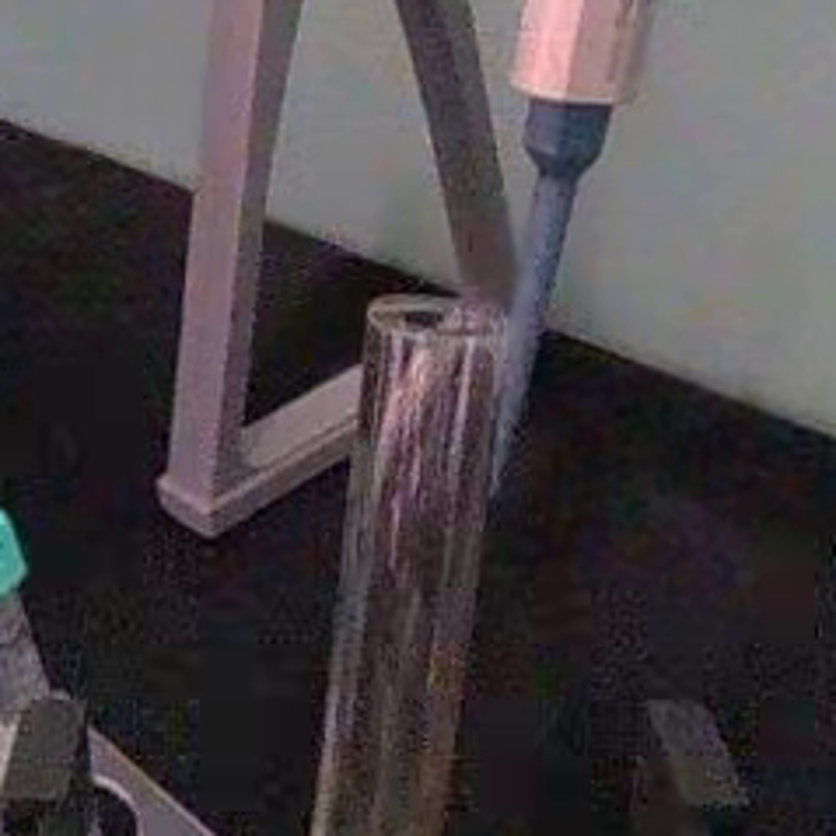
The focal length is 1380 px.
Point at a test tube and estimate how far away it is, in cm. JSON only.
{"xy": [431, 351], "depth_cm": 16.8}
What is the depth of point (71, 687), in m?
0.377
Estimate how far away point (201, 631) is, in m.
0.396
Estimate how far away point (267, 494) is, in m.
0.443
